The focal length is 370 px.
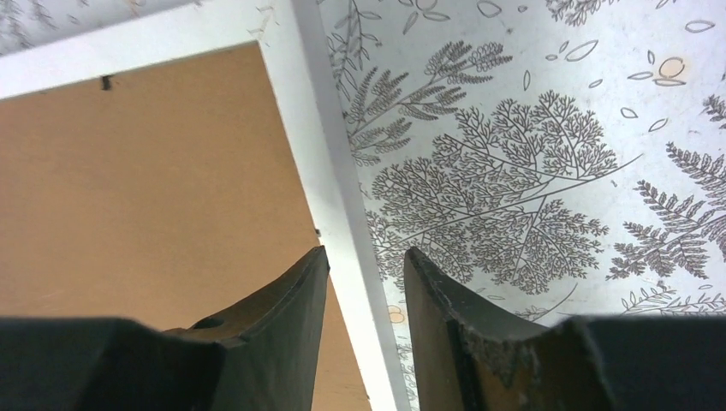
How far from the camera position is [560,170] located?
164 millimetres

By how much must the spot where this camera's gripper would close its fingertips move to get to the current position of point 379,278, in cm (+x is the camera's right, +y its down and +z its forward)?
(0.9, 2.2, 7.0)

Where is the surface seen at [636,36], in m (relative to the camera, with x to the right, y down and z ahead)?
(0.098, -0.063, 0.133)

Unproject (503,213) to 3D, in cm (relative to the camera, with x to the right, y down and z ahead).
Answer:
(6.7, 0.2, 18.0)

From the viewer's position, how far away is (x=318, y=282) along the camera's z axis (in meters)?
0.122

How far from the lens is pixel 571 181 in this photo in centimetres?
16.5

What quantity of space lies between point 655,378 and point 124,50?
22.5 centimetres

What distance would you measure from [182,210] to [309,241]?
7.6cm

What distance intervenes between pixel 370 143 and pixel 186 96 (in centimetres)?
9.4

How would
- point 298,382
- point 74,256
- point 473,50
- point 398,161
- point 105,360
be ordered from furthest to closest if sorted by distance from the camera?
point 74,256 → point 398,161 → point 473,50 → point 298,382 → point 105,360

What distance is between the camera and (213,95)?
178 mm

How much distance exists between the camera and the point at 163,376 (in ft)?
0.126

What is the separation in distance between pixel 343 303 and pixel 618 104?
0.532 ft

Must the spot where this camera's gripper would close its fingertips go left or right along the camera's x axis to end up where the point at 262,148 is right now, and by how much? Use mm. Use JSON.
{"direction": "left", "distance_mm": 51}

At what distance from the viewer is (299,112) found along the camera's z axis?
171 millimetres

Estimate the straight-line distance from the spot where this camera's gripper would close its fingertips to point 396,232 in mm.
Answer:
56

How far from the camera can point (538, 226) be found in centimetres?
17.9

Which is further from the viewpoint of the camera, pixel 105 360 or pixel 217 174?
pixel 217 174

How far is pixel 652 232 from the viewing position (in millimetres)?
167

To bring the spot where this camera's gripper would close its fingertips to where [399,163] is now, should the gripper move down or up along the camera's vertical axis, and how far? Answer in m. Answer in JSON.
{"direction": "up", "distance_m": 0.041}

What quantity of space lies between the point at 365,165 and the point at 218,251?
0.104 m

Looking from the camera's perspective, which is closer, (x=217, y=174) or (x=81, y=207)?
(x=217, y=174)

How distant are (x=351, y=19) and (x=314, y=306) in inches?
4.61

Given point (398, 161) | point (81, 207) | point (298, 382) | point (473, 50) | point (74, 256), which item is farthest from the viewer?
point (74, 256)

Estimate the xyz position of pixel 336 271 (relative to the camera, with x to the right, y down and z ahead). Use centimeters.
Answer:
(-1.6, 3.3, 20.3)

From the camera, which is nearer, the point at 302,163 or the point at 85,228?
the point at 302,163

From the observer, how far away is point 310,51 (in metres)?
0.161
